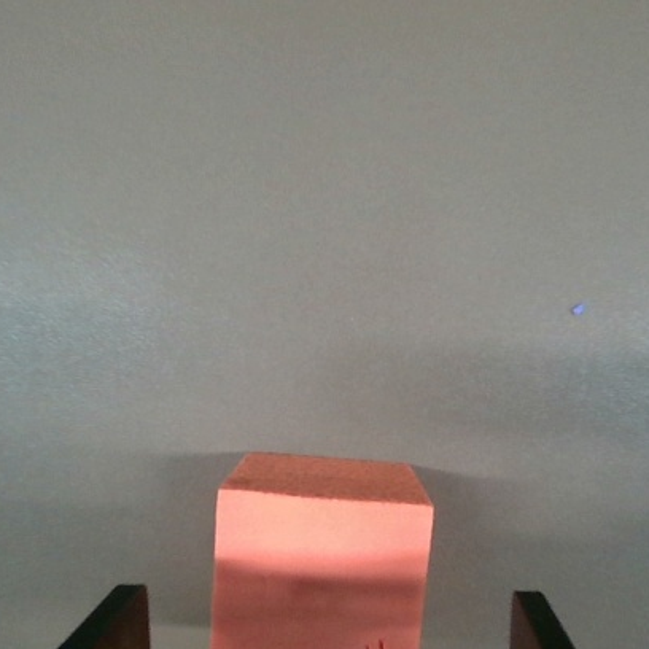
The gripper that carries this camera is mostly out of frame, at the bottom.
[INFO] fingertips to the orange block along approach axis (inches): 0.4
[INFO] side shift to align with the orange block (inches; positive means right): -0.1
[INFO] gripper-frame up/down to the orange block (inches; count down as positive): -0.8
